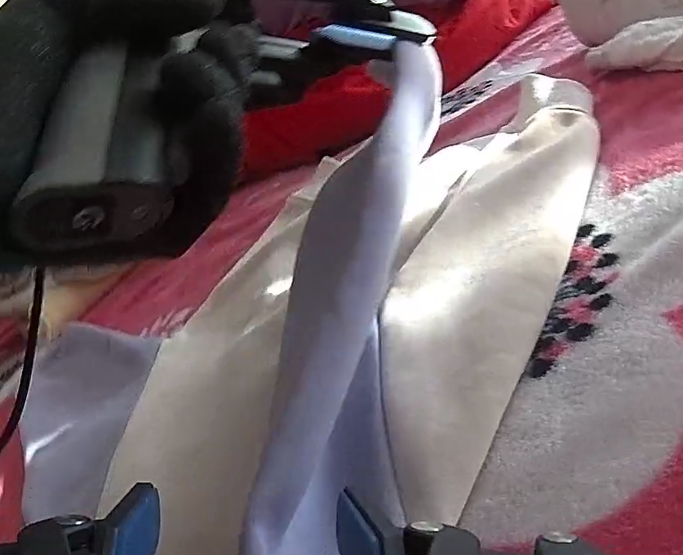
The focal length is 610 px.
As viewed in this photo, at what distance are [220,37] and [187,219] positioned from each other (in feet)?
0.207

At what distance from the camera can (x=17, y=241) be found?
6.03 inches

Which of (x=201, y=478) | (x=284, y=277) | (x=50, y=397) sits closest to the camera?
(x=201, y=478)

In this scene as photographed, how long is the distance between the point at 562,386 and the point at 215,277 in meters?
0.353

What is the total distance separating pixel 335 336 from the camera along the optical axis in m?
0.189

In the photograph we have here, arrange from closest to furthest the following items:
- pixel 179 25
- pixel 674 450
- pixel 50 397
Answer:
pixel 674 450 → pixel 179 25 → pixel 50 397

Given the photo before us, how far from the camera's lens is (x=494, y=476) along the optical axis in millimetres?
183

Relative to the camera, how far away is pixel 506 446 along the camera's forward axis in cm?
19.0

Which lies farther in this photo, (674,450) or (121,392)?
(121,392)

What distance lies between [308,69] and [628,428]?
21.2cm

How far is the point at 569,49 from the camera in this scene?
57.1 cm

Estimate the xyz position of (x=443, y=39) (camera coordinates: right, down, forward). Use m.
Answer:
(0.125, -0.279, 0.670)

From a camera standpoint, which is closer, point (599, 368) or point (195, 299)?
point (599, 368)

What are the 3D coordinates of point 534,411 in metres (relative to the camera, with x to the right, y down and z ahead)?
(0.066, 0.044, 0.196)

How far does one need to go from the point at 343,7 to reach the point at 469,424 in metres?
0.189

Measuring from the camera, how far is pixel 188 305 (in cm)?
48.1

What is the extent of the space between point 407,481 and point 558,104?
0.849 ft

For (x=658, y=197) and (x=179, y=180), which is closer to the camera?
(x=179, y=180)

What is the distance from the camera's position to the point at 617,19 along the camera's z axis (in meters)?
0.450

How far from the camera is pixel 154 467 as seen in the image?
0.880 feet

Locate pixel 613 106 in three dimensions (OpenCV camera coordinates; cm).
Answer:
(17.8, -11.4, 35.7)

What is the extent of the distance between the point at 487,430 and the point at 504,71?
0.516 meters

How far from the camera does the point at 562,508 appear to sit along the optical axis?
0.160 metres
